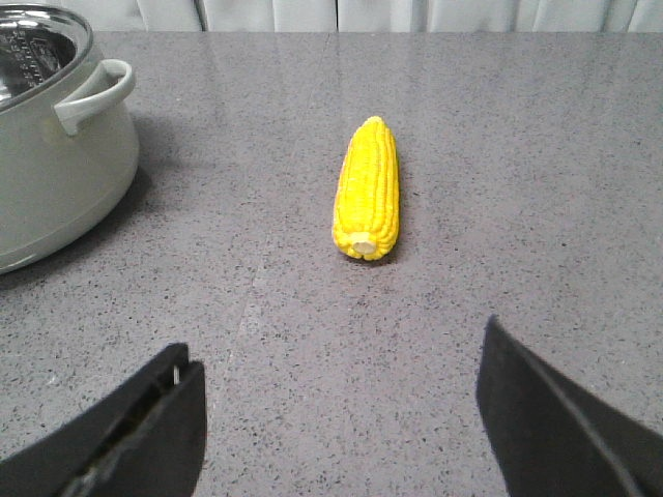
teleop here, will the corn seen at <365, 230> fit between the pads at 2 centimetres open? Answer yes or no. No.
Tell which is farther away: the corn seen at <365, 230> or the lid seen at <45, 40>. Probably the lid.
